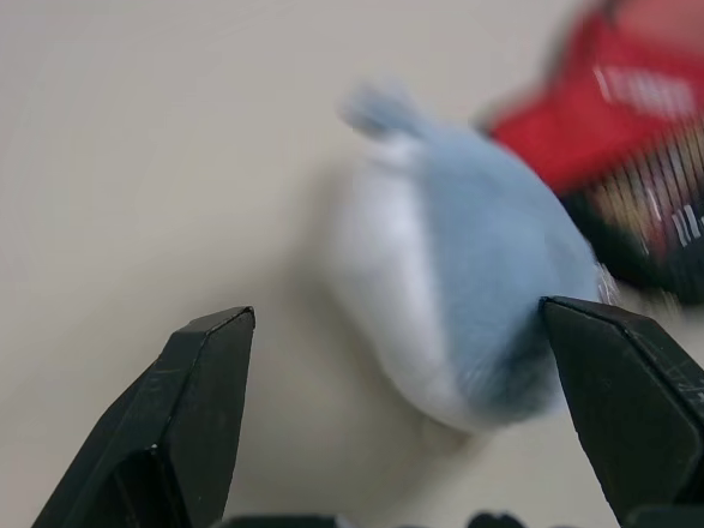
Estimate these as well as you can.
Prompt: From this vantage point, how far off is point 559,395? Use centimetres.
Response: 10.6

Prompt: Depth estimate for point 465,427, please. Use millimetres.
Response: 102

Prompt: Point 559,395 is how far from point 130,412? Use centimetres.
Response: 8.9

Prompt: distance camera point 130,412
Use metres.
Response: 0.063

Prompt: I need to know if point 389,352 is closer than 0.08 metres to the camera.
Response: no

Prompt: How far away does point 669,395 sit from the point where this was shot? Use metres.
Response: 0.065

